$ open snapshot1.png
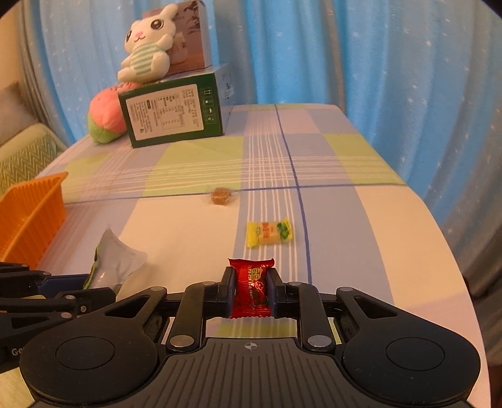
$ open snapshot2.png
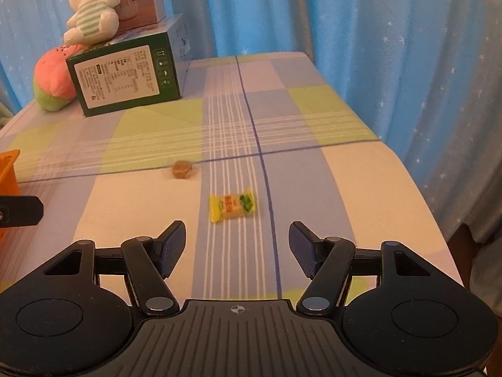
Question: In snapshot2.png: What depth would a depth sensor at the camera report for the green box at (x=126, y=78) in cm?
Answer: 43.1

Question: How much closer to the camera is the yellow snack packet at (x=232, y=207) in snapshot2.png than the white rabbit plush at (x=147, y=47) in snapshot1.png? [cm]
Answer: 8.2

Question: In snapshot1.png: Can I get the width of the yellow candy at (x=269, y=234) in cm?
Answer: 2.3

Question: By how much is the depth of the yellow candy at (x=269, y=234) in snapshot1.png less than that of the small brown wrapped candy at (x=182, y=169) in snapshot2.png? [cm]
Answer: 8.5

